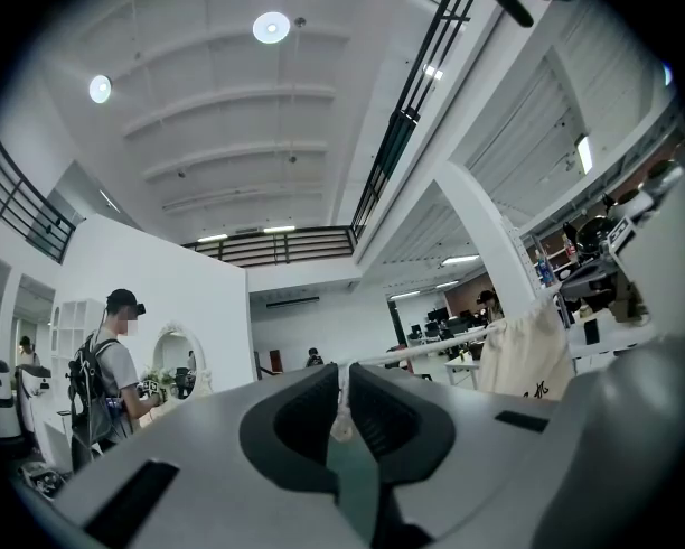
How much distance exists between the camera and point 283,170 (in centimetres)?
442.3

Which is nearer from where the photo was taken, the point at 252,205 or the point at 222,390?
the point at 222,390

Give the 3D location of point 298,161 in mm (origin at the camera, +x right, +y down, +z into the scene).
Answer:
(-1251, -3225, 4280)

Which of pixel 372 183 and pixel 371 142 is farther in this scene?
pixel 371 142

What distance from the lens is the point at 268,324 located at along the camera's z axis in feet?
12.08

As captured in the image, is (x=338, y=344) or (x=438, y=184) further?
(x=338, y=344)

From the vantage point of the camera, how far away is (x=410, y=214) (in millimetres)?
1831

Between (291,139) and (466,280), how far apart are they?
731.9cm

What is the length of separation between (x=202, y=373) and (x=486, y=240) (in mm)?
2382

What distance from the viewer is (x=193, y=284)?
1280 millimetres

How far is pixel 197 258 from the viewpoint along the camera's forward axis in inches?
53.95

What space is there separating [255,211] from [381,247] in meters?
5.09

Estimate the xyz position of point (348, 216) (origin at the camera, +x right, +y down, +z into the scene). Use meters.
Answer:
(0.219, -2.039, 5.823)

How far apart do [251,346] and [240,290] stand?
500mm

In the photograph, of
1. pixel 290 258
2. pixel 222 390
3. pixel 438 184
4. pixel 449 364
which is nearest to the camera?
pixel 222 390

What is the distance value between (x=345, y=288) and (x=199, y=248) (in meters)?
3.61

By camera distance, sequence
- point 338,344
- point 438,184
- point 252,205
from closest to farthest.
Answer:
point 438,184 → point 338,344 → point 252,205

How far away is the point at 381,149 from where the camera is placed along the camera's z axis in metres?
2.26

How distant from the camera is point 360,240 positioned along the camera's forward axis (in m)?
2.90

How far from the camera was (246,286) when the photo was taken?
4.727 feet

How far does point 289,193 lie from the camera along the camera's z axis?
511.5cm

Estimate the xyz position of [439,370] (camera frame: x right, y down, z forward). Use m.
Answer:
(2.486, 2.437, 3.636)

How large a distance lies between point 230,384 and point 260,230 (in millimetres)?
6049
